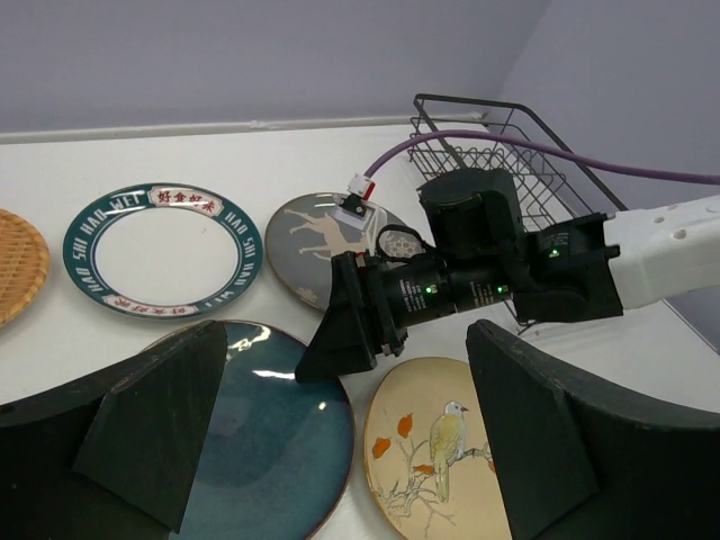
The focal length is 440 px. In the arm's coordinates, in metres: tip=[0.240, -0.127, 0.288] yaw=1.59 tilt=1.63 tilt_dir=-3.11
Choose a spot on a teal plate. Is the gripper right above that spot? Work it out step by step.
Teal plate: pixel (276, 460)
Going straight down, the gripper lands at: (260, 520)
Error right in the picture ≈ 0.007 m
Error up in the picture ≈ 0.049 m
Picture right, in the arm's axes = (cos(yaw), sin(yaw)) = (cos(1.59), sin(1.59)) = (-0.019, 1.000)
Picture up, in the arm's axes = (-sin(yaw), cos(yaw)) = (-1.000, -0.019)
Move = error right · picture right + error up · picture up = 0.007 · (-0.019, 1.000) + 0.049 · (-1.000, -0.019) = (-0.049, 0.006) m
Target = tip + move = (0.240, -0.127) + (-0.049, 0.006) = (0.191, -0.121) m
Distance to move = √((-0.049)² + 0.006²) = 0.049 m
Lined up (within 0.02 m)? 0.049 ≥ 0.02, so no
